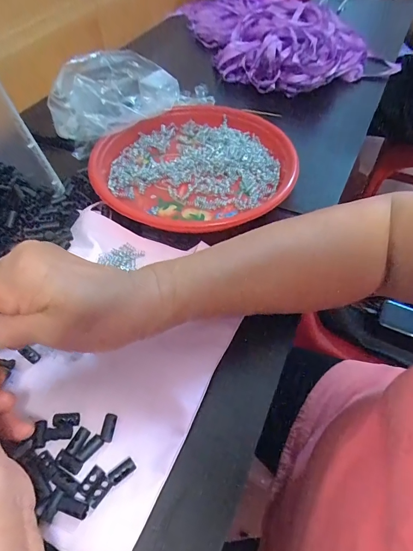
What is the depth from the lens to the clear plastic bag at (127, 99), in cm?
46.3
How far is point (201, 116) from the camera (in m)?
0.403
